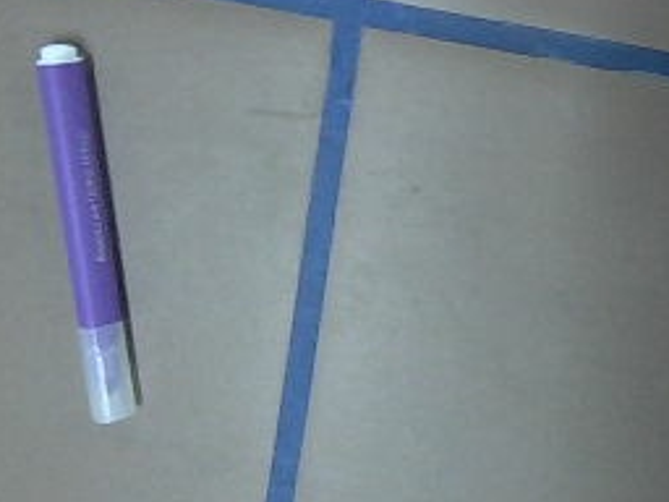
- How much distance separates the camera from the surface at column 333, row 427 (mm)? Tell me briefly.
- The surface at column 333, row 427 sits about 456 mm away.
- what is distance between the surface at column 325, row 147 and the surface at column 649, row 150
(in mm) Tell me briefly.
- Approximately 114 mm.
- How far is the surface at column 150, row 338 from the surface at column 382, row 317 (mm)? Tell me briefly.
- Just about 85 mm.
